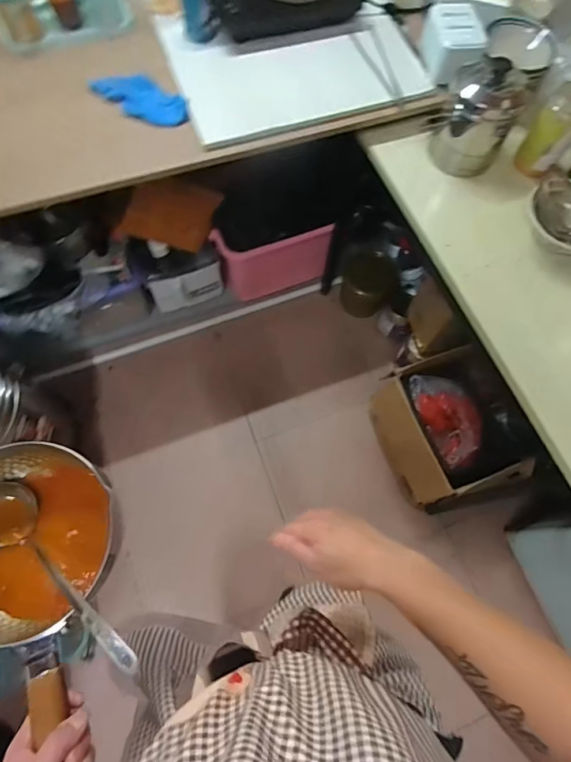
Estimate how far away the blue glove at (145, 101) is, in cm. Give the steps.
Endpoints: (103, 77), (185, 123)
True size ≈ 20.4 cm
Size in the image = √((185 - 103)² + (123 - 77)²) = 94 px
Focal length ≈ 420 px
Distance from the camera = focal length · true size / size in the image = 420 · 20.4 / 94 = 91.1 cm
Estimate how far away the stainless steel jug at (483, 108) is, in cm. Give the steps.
Endpoints: (506, 58), (448, 174)
True size ≈ 28.2 cm
Size in the image = √((506 - 448)² + (174 - 58)²) = 130 px
Distance from the camera = focal length · true size / size in the image = 420 · 28.2 / 130 = 91.1 cm
